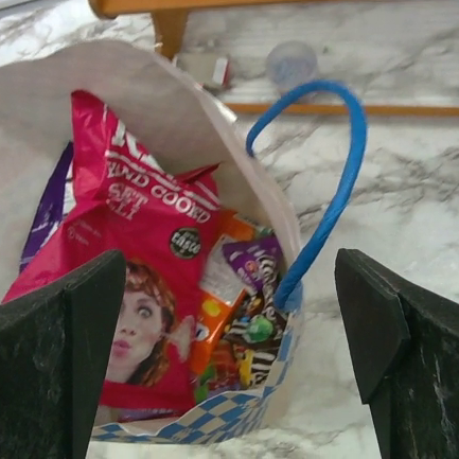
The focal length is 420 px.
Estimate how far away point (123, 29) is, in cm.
62.2
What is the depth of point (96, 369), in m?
0.117
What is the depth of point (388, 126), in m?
0.471
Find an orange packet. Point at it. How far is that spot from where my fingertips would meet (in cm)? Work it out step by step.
Where the fingertips would meet: at (229, 257), depth: about 14.9 cm
Orange packet: at (222, 286), depth: about 40.7 cm
Ahead = object depth - fingertip depth = 40.7 - 14.9 = 25.8 cm
Right of the fingertips: about -1.9 cm
Down from the fingertips: about 6.0 cm
Total distance = sqrt(ahead^2 + right^2 + down^2) = sqrt(25.8^2 + (-1.9)^2 + 6.0^2) = 26.6 cm
